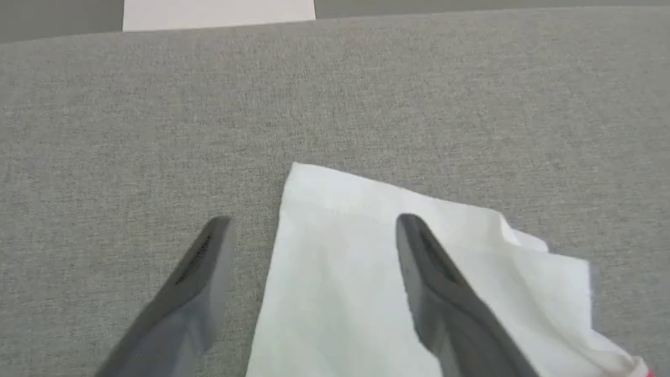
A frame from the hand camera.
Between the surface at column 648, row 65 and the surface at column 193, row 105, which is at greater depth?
The surface at column 648, row 65.
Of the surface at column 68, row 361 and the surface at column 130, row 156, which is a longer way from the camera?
The surface at column 130, row 156.
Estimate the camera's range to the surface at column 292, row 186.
Roughly 17.1 centimetres.
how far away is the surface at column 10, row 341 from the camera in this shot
Roughly 14.1 centimetres.
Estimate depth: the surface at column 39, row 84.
Roughly 18.1 centimetres.
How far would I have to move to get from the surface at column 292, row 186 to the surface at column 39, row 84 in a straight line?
Roughly 13.0 centimetres.
